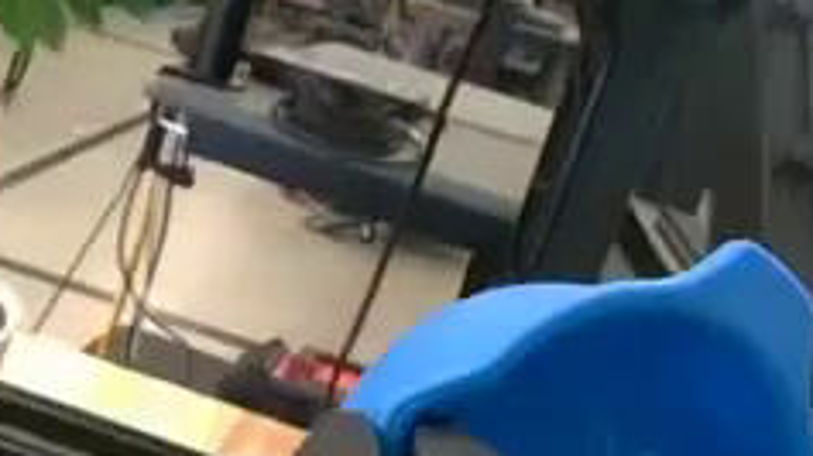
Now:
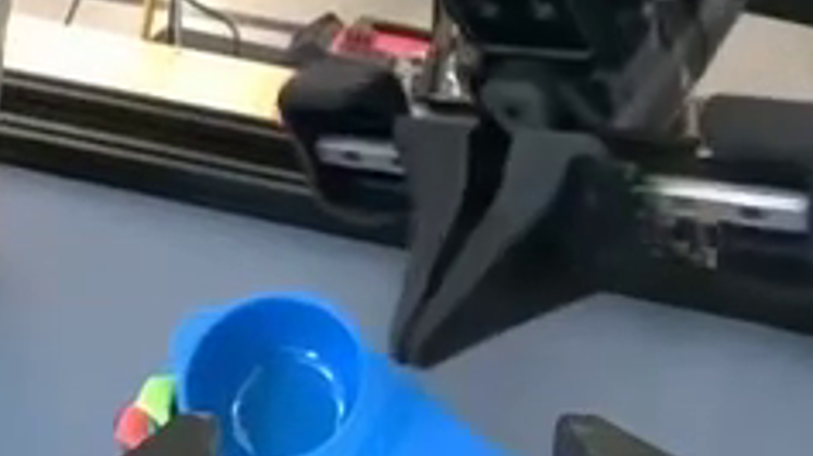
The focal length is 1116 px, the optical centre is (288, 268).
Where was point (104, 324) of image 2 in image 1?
out of view
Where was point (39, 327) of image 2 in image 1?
out of view
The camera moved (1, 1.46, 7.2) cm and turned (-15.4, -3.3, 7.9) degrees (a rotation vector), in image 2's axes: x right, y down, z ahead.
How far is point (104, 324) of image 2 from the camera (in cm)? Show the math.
In image 1: out of view, so can't triangulate
Estimated depth ≈ 49.9 cm
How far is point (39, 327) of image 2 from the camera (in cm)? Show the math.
In image 1: out of view, so can't triangulate
Estimated depth ≈ 49.2 cm
